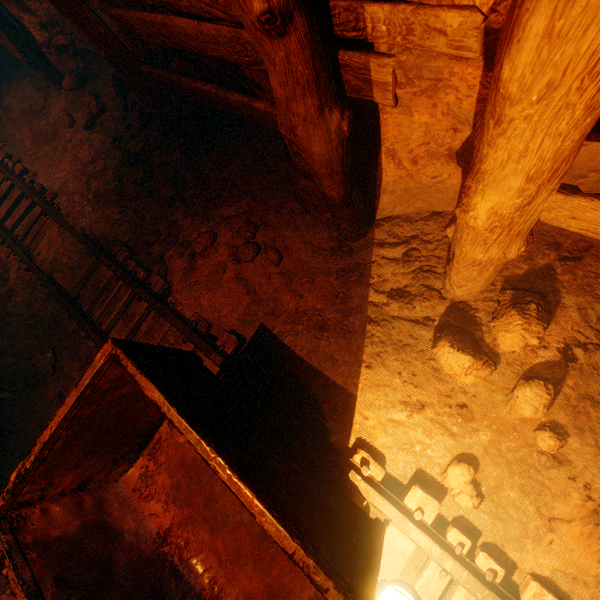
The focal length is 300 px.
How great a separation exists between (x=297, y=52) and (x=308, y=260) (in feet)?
6.17

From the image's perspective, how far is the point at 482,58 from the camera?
5.26 feet

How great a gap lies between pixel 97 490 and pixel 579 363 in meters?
3.27

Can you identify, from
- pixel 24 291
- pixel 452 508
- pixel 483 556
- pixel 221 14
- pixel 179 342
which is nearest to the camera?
pixel 221 14

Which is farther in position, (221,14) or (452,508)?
(452,508)

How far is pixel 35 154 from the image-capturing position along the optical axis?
17.6ft

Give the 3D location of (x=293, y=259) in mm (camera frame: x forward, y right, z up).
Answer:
(3096, -63, 421)

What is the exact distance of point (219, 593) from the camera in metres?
1.65

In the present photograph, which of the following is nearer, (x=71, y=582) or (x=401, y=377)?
(x=71, y=582)

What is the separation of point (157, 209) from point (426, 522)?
435 centimetres

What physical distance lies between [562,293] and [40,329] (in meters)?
5.75

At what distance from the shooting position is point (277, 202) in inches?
129

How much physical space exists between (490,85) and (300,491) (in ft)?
5.32

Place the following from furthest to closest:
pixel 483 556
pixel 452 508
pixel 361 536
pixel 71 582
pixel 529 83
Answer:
pixel 452 508
pixel 483 556
pixel 71 582
pixel 361 536
pixel 529 83

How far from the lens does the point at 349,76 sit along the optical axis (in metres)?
1.55

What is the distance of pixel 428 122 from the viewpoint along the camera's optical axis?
2.03m

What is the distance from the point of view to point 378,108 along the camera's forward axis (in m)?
2.03

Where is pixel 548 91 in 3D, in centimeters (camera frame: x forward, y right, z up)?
(79, 65, 55)

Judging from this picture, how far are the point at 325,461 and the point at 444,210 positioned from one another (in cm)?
227

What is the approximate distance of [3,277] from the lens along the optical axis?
4.46 meters

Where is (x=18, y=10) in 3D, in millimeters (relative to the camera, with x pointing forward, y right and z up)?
(4484, -4211, 4323)

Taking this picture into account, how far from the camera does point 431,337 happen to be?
8.05 ft
